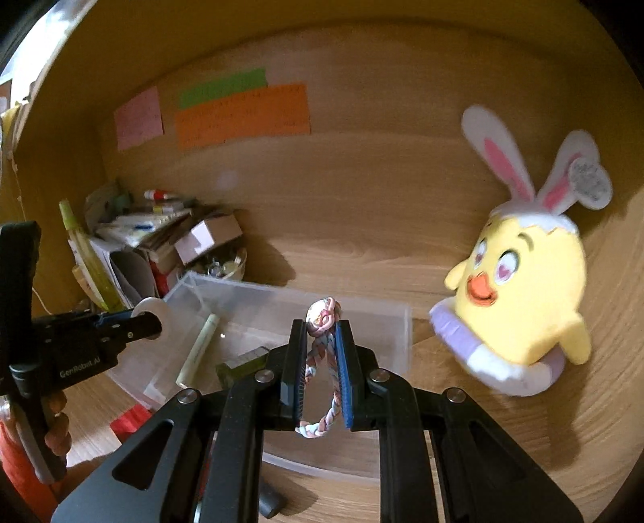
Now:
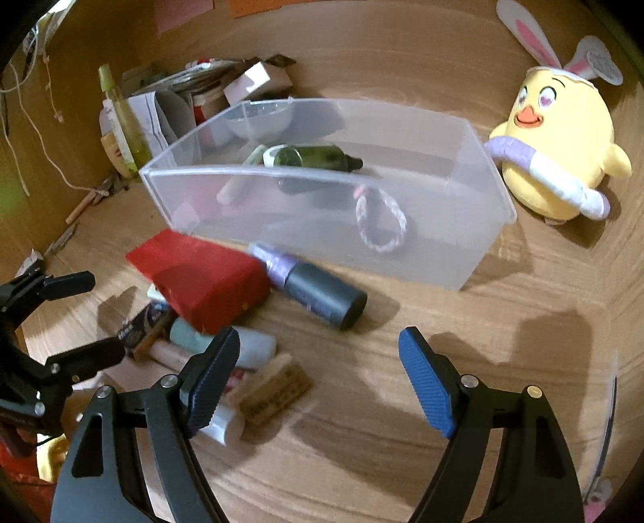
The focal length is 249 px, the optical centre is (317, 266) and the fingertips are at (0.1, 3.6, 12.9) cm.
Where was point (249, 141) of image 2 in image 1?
[202, 308]
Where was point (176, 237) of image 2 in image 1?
[145, 413]
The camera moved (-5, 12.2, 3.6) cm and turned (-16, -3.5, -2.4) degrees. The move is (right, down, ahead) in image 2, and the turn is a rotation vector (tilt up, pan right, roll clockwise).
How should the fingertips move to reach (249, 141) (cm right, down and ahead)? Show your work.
Match in image 1: (202, 308)
Lens distortion: too large to triangulate
Depth by eye ≈ 28.0 cm
Right of the camera ≈ -8.7 cm
Down from the camera ≈ -15.9 cm
Offset = (right, down, depth) - fingertips = (-8.7, -15.9, 28.0) - (0.1, 3.6, 12.9) = (-8.8, -19.5, 15.1) cm
Between the fingers? no
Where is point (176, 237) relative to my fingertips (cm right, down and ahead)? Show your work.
Match in image 1: (145, 413)
Lens distortion: too large to triangulate
Depth by eye ≈ 19.0 cm
Right of the camera ≈ -12.3 cm
Down from the camera ≈ -2.5 cm
Offset = (right, down, depth) - fingertips = (-12.3, -2.5, 19.0) - (0.1, 3.6, 12.9) = (-12.4, -6.1, 6.1) cm
Between the fingers? no
